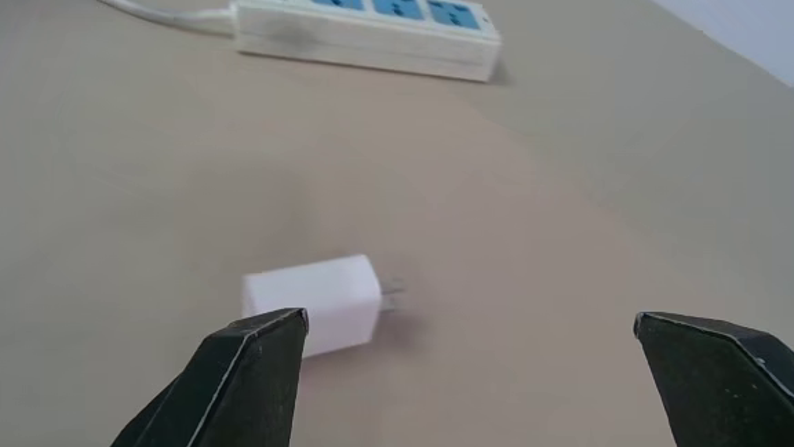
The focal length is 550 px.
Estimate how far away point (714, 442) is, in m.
0.079
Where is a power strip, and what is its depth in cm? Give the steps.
Position in the image: (295, 14)
Edges: (235, 5), (500, 43)
Size in pixels = √((500 − 235)² + (43 − 5)²) = 268 px
Physical size ≈ 17.2 cm
Distance = focal length × physical size / size in pixels = 550 × 17.2 / 268 = 35.3 cm
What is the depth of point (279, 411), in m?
0.086
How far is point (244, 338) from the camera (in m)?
0.076
